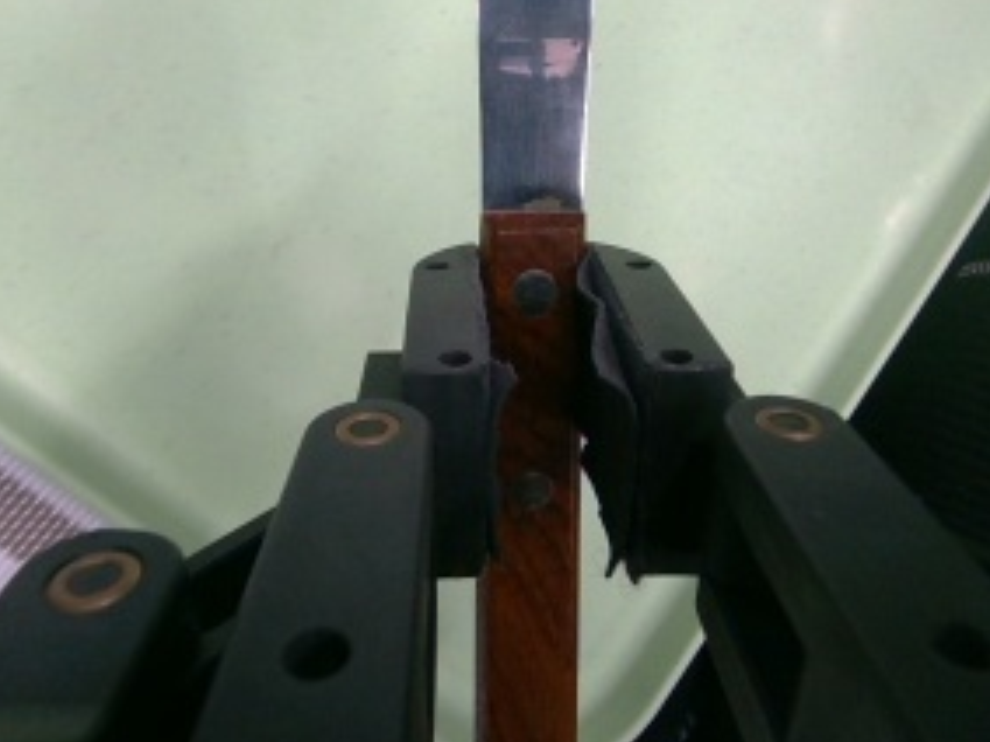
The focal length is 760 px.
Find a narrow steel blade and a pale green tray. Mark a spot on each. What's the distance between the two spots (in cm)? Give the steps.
Narrow steel blade: pixel (519, 40), depth: about 9.0 cm
Pale green tray: pixel (110, 138), depth: about 14.7 cm
Difference in the image plane: about 7.7 cm
Depth difference = 14.7 - 9.0 = 5.7 cm
Straight-line distance = sqrt(difference in the image plane^2 + depth difference^2) = sqrt(7.7^2 + 5.7^2) = 9.6 cm
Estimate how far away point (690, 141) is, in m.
0.190
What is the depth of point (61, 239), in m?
0.144
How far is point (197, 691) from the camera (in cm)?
5.9
